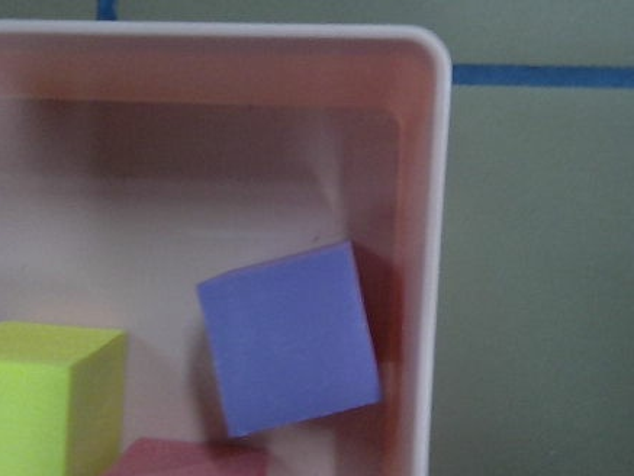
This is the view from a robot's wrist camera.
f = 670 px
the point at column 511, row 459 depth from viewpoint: 318 mm
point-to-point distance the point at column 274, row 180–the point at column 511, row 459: 173 mm
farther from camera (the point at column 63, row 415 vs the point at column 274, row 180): The point at column 274, row 180
